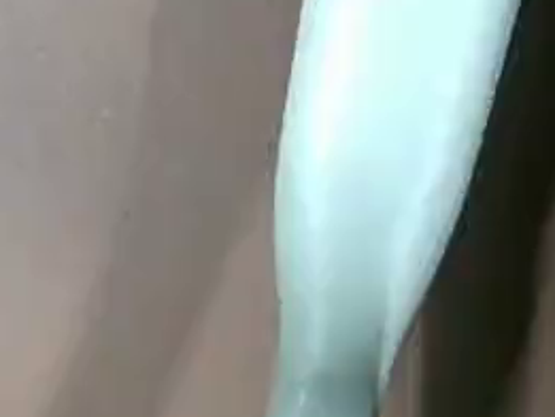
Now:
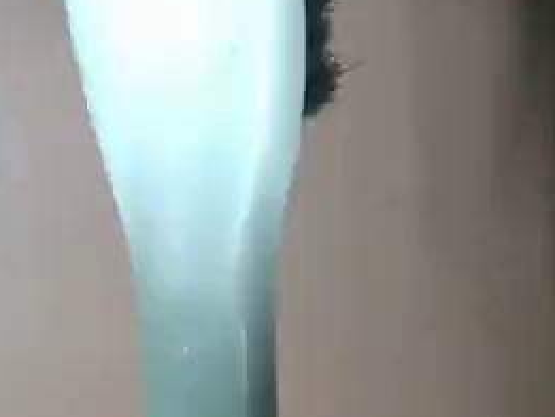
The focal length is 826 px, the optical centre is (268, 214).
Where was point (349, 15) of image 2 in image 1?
out of view
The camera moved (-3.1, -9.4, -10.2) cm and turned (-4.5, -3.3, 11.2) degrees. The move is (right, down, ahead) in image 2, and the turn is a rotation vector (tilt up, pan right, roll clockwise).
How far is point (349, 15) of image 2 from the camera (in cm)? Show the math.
Match in image 1: out of view, so can't triangulate
Depth by eye ≈ 26.1 cm
